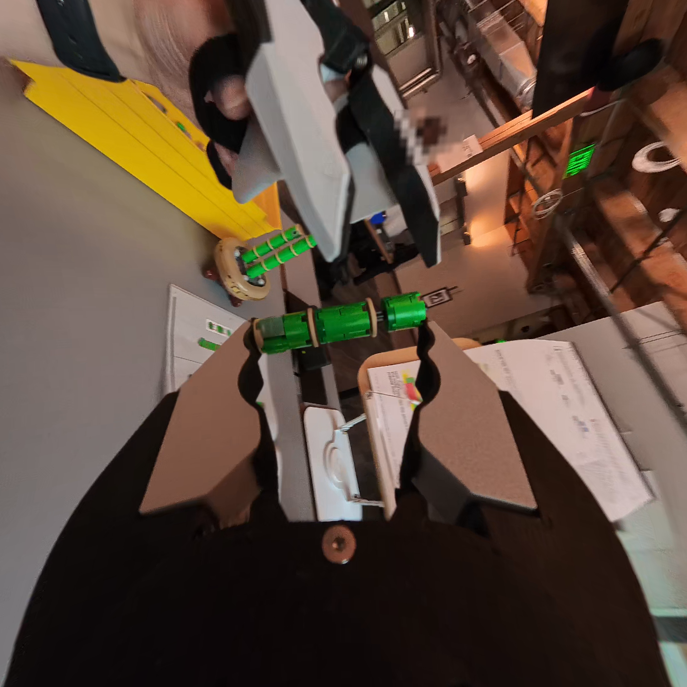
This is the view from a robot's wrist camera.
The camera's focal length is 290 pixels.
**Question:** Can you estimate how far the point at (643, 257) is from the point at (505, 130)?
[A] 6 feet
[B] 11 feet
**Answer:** [A] 6 feet

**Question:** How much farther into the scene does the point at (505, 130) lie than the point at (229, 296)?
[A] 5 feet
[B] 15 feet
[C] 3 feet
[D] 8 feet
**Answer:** [D] 8 feet

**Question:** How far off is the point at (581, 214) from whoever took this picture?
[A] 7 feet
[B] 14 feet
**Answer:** [B] 14 feet

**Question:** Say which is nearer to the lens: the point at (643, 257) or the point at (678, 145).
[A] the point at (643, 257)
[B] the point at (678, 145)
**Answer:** [B] the point at (678, 145)

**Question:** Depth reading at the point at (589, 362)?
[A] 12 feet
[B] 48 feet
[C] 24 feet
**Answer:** [A] 12 feet

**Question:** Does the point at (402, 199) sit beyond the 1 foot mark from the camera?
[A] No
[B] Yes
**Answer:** [A] No

